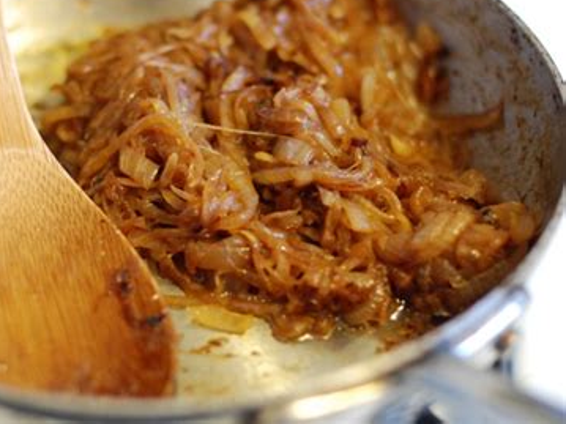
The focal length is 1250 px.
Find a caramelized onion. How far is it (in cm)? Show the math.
Pixel: (289, 161)
Endpoints: (67, 76), (525, 246)
Size in pixels = √((525 − 67)² + (246 − 76)²) = 489 px
Real size ≈ 15.0 cm
Distance from the camera = focal length × real size ÷ size in pixels = 1250 × 15.0 ÷ 489 = 38.3 cm
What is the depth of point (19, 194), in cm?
36.5
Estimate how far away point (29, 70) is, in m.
0.462
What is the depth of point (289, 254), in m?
0.364
